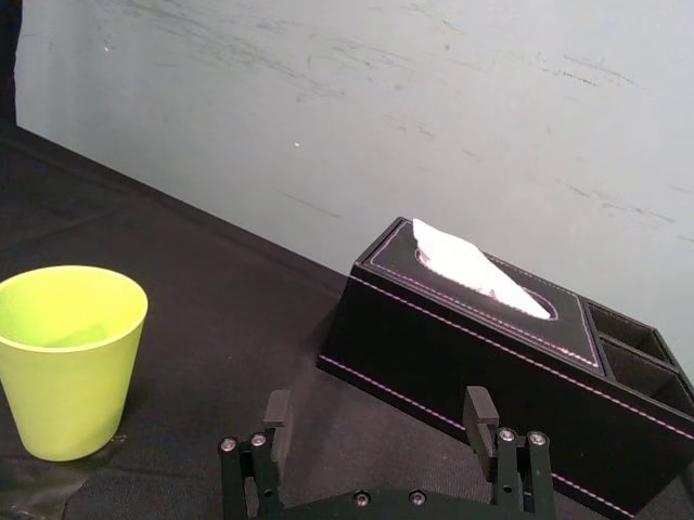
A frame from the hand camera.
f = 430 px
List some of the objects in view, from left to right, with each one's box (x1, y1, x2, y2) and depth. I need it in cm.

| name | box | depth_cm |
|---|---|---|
| lime green cup | [0, 265, 147, 461] | 22.6 |
| black leather tissue box | [318, 219, 694, 519] | 25.6 |
| white tissue | [413, 219, 551, 320] | 31.5 |

